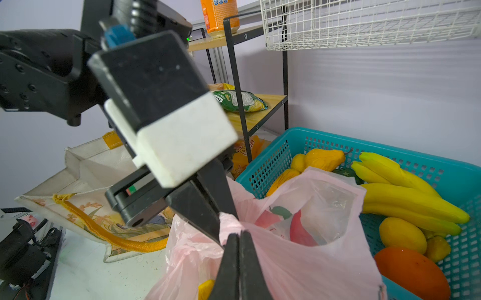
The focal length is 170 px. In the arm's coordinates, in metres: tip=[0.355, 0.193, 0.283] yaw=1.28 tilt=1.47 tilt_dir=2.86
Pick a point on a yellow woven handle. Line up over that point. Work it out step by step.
Yellow woven handle: at (71, 207)
Going straight down, the gripper lands at: (235, 241)
Offset right in the picture ≈ -0.271 m
Offset up in the picture ≈ 0.123 m
Picture right, in the arm's axes = (cos(yaw), sin(yaw)) = (cos(1.28), sin(1.28)) = (0.287, 0.958)
Picture up, in the arm's axes = (-sin(yaw), cos(yaw)) = (-0.958, 0.287)
Move = offset right * picture right + offset up * picture up = -0.271 * (0.287, 0.958) + 0.123 * (-0.958, 0.287) = (-0.196, -0.224) m
Goal = tip + move = (0.355, 0.193) + (-0.196, -0.224) = (0.159, -0.031) m
Length of the move = sqrt((-0.196)^2 + (-0.224)^2) = 0.298 m
Lined up already (within 0.02 m)? 0.298 >= 0.02, so no
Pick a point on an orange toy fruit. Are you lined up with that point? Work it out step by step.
Orange toy fruit: at (404, 266)
Going straight down, the gripper lands at: (235, 241)
Offset right in the picture ≈ 0.196 m
Offset up in the picture ≈ 0.053 m (measured parallel to the ground, though from here the point appears below the landing spot)
Picture right, in the arm's axes = (cos(yaw), sin(yaw)) = (cos(1.28), sin(1.28)) = (0.287, 0.958)
Picture up, in the arm's axes = (-sin(yaw), cos(yaw)) = (-0.958, 0.287)
Move = offset right * picture right + offset up * picture up = 0.196 * (0.287, 0.958) + 0.053 * (-0.958, 0.287) = (0.005, 0.203) m
Goal = tip + move = (0.355, 0.193) + (0.005, 0.203) = (0.360, 0.396) m
Length of the move = sqrt(0.005^2 + 0.203^2) = 0.203 m
Lined up (within 0.02 m)? 0.203 >= 0.02, so no
